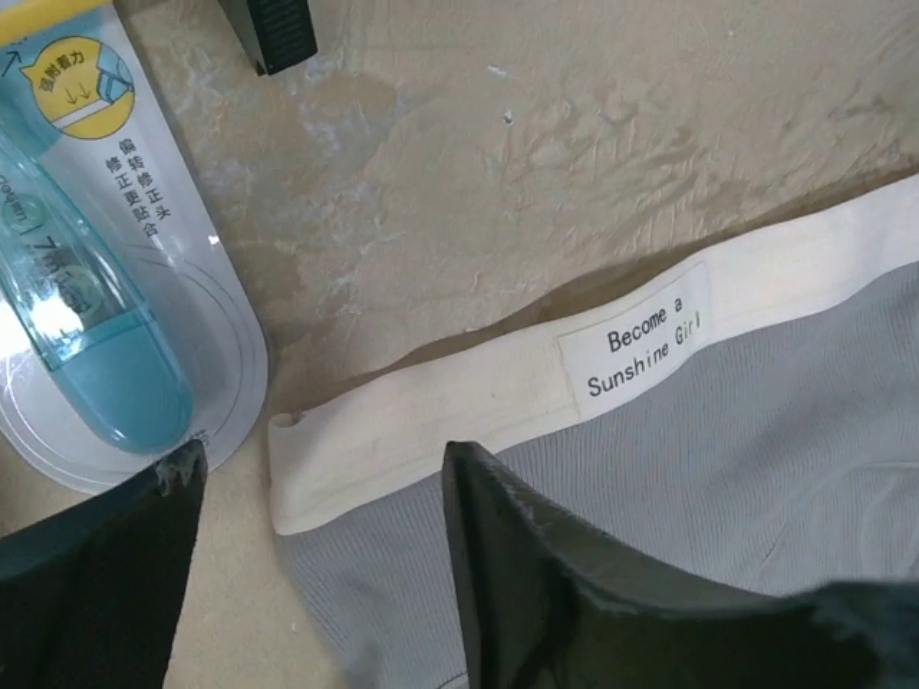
<question>Do I correct left or right to get aligned with the ribbed grey fabric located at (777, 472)? Answer in a sentence.</question>
<answer>Measured against the claw, the ribbed grey fabric lies right.</answer>
<question>Measure the sideways offset of the white waistband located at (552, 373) from the jaws. Answer in a sentence.</question>
<answer>The lateral shift required before the jaws line up with the white waistband is 7 cm right.</answer>
<question>How far forward is the ribbed grey fabric, measured from the fingertips along where the gripper points? Answer in a sentence.</question>
<answer>Depth-wise, along the approach, the ribbed grey fabric lies in front of the fingers by 5 cm.</answer>
